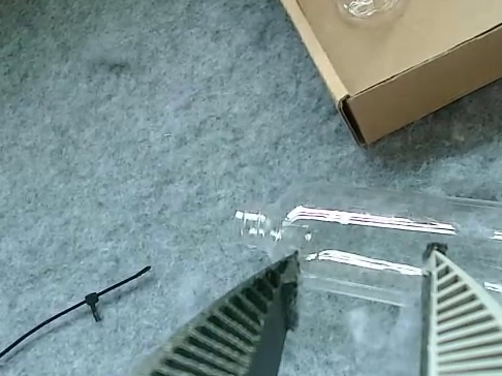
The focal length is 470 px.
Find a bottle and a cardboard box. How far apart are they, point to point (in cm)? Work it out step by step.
Bottle: pixel (359, 241), depth ≈ 19.8 cm
Cardboard box: pixel (487, 13), depth ≈ 21.1 cm
Difference in the image plane ≈ 11.7 cm
Depth difference = 21.1 − 19.8 = 1.3 cm
Straight-line distance = √(difference in the image plane² + depth difference²) = √(11.7² + 1.3²) = 11.8 cm
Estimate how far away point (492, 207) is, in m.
0.19
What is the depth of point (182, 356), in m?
0.09
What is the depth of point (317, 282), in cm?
19.8
